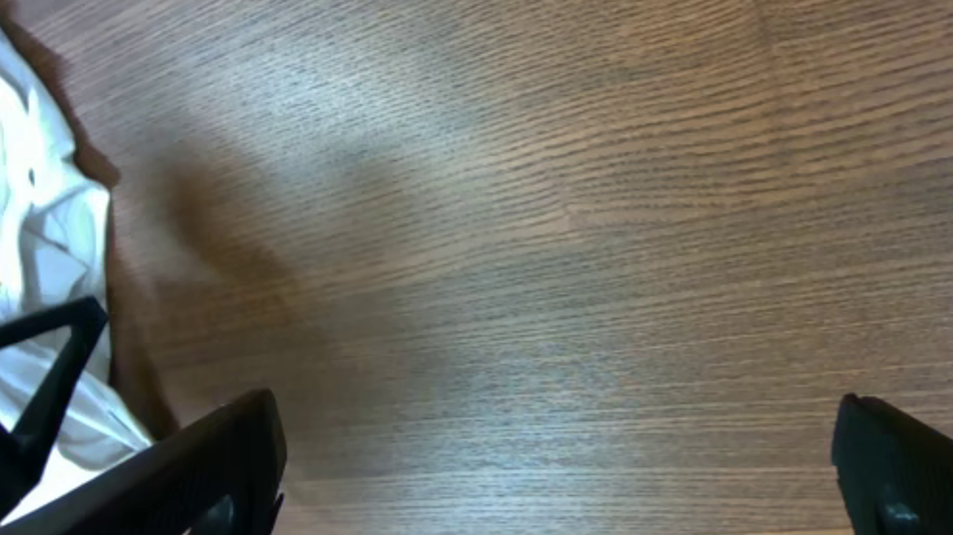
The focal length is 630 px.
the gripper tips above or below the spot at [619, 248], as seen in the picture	below
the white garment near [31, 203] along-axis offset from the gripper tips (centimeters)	19.8
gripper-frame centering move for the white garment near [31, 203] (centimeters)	left: 26.4, then down: 5.7
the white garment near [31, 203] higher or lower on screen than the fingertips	higher
